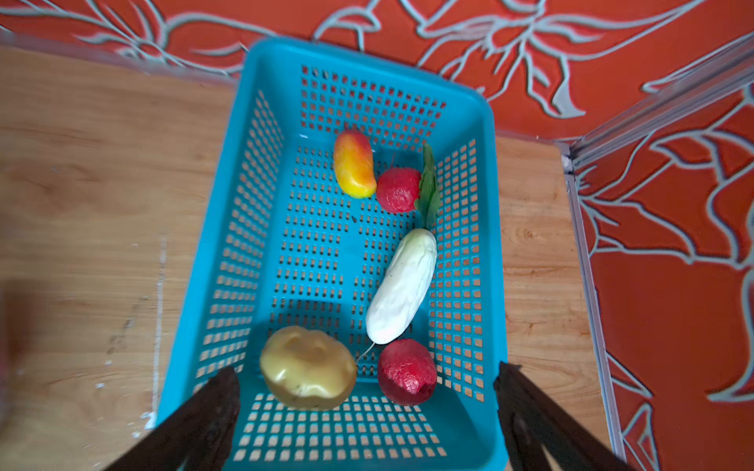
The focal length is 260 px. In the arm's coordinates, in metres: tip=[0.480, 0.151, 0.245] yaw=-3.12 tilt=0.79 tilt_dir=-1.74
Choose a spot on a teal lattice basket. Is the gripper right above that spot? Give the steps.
Teal lattice basket: at (262, 205)
Going straight down, the gripper lands at: (331, 338)
Gap right in the picture ≈ -0.079 m
Gap up in the picture ≈ 0.127 m
Picture right, in the arm's axes = (cos(yaw), sin(yaw)) = (cos(-3.12), sin(-3.12)) = (-1.000, -0.022)
Picture up, in the arm's axes = (-sin(yaw), cos(yaw)) = (0.022, -1.000)
Move = gap right × picture right + gap up × picture up = -0.079 × (-1.000, -0.022) + 0.127 × (0.022, -1.000) = (0.082, -0.125) m
Target = tip + move = (0.480, 0.151) + (0.082, -0.125) = (0.562, 0.026) m
Distance to move = √(0.082² + (-0.125)²) = 0.149 m
Lined up (within 0.02 m)? 0.149 ≥ 0.02, so no
